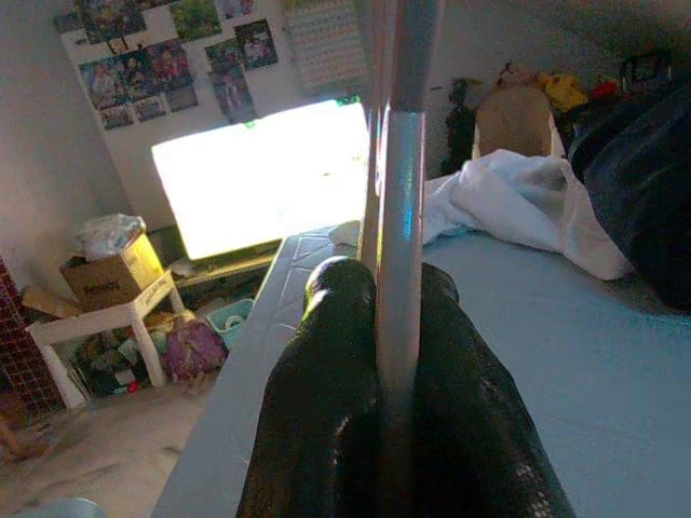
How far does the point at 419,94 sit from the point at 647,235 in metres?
0.248

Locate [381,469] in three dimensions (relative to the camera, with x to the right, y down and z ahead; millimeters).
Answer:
(4, 30, 61)

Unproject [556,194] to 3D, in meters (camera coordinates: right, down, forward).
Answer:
(0.192, -0.059, 0.406)

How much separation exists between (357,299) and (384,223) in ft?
0.045

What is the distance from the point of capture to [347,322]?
6.8 centimetres

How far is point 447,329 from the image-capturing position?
0.068m

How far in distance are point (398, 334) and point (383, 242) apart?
0.015 m

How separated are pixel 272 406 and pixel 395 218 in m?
0.034

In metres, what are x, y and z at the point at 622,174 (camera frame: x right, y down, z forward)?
(0.171, -0.053, 0.273)

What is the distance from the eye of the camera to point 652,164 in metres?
0.255

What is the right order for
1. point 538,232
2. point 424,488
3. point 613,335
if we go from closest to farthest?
1. point 424,488
2. point 613,335
3. point 538,232

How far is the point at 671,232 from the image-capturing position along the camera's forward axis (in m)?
0.251

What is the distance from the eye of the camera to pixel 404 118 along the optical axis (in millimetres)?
75

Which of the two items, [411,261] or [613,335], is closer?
[411,261]

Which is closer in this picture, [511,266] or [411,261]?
[411,261]

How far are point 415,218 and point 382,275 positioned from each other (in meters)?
0.011

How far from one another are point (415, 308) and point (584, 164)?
0.322 metres

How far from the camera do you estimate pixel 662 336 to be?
239 millimetres

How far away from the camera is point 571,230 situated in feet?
1.154

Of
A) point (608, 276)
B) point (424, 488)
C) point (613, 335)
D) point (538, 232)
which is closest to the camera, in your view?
point (424, 488)

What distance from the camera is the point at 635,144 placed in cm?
27.0

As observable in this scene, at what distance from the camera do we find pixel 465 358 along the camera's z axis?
6.3 cm

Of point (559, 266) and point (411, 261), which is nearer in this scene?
point (411, 261)
